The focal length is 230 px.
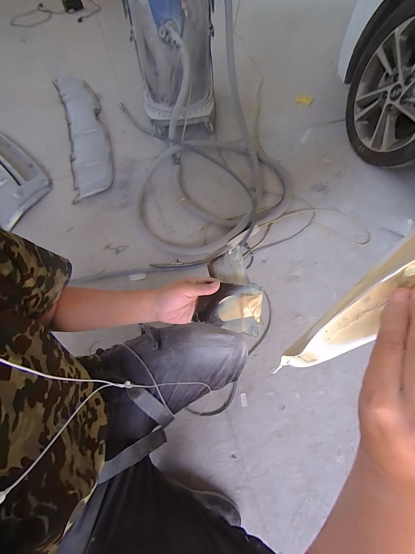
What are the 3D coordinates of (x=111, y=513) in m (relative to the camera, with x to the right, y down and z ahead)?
(-0.158, 0.391, 0.375)

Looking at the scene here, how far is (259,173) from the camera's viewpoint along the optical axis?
1.150 metres

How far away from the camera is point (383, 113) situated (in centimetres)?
105.1

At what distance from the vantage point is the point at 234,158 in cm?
118.8

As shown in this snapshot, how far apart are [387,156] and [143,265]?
1.246m

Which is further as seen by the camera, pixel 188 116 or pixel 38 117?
pixel 38 117

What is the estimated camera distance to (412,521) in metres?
0.167

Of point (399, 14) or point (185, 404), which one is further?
point (399, 14)

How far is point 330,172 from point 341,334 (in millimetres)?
1160

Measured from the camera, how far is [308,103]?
1.414m

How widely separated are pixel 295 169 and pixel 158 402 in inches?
48.58

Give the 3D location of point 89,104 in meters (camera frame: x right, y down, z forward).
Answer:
(-0.727, -1.062, 1.392)

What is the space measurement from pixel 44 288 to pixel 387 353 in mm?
433

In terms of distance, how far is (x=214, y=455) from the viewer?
2.277ft

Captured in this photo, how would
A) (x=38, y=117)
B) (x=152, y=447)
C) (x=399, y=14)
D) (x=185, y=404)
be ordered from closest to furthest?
(x=152, y=447), (x=185, y=404), (x=399, y=14), (x=38, y=117)

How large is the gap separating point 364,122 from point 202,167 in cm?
84.7

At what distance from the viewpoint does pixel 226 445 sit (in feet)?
2.321

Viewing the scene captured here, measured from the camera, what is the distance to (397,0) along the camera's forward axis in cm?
89.0

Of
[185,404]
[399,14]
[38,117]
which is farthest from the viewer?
[38,117]

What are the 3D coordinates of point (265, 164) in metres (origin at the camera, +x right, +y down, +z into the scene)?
(0.303, -0.594, 1.193)

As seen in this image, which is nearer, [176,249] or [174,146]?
[176,249]

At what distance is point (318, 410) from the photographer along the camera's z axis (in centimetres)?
74.0

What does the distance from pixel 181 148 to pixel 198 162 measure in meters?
0.115
